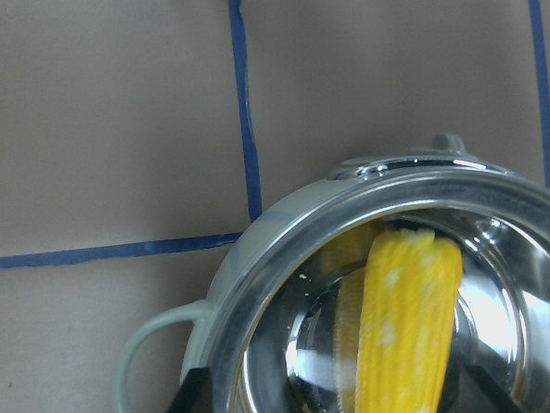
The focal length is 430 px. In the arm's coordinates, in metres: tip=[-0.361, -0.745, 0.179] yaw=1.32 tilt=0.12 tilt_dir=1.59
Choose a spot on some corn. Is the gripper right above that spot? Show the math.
Corn: at (413, 276)
Spot straight below the gripper: (297, 300)
Gap right in the picture ≈ 0.058 m
Gap up in the picture ≈ 0.024 m
Picture right, in the arm's axes = (cos(yaw), sin(yaw)) = (cos(1.32), sin(1.32)) = (0.248, 0.969)
Picture up, in the arm's axes = (-sin(yaw), cos(yaw)) = (-0.969, 0.248)
Move = gap right × picture right + gap up × picture up = 0.058 × (0.248, 0.969) + 0.024 × (-0.969, 0.248) = (-0.009, 0.062) m
Target = tip + move = (-0.361, -0.745) + (-0.009, 0.062) = (-0.370, -0.683) m
Length of the move = √((-0.009)² + 0.062²) = 0.063 m
Lined up (within 0.02 m)? 0.063 ≥ 0.02, so no
